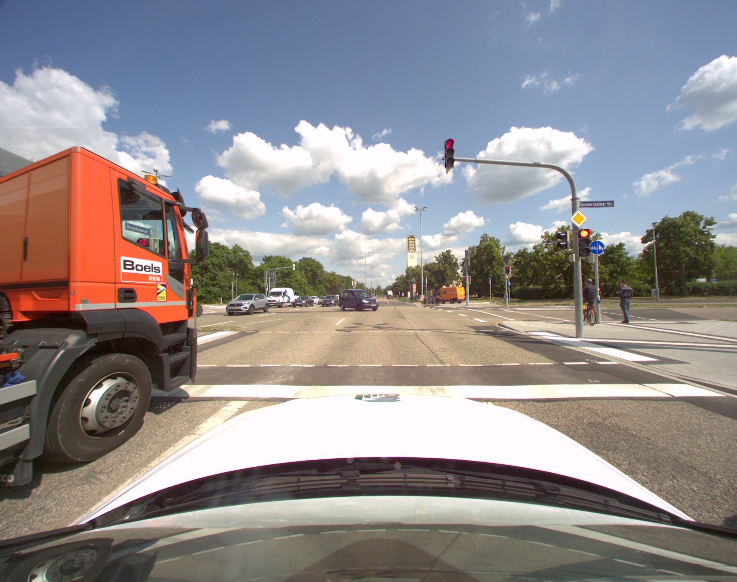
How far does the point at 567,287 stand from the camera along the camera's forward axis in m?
37.1

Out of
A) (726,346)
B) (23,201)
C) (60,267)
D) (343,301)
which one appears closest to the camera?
(60,267)

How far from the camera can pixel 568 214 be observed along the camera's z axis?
8.34m

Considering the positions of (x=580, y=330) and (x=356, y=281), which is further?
(x=356, y=281)

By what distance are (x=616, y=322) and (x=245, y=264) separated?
63.5 meters

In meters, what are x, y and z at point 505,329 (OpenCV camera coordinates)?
(4.91, 1.49, 10.29)

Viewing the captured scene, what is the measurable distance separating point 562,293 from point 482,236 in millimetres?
20358

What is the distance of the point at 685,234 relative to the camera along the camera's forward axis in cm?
2972

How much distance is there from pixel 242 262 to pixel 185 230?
64315mm

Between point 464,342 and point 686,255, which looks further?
point 686,255

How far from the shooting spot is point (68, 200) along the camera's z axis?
2403 mm

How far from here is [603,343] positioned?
7281 mm

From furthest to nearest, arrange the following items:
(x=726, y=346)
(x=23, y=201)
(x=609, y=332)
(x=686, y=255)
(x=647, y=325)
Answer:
(x=686, y=255)
(x=647, y=325)
(x=609, y=332)
(x=726, y=346)
(x=23, y=201)

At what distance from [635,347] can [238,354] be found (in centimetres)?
971

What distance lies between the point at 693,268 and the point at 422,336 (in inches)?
1636

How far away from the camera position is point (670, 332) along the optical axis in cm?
874

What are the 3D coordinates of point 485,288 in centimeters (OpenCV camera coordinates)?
(2191, -15, 5399)

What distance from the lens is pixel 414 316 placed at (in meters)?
15.9

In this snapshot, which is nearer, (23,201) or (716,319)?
(23,201)

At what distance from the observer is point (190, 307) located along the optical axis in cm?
386

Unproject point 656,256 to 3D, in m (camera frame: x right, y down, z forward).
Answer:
(31.66, -3.65, 30.85)

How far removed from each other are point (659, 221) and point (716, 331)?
103 feet

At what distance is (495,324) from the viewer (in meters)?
12.0
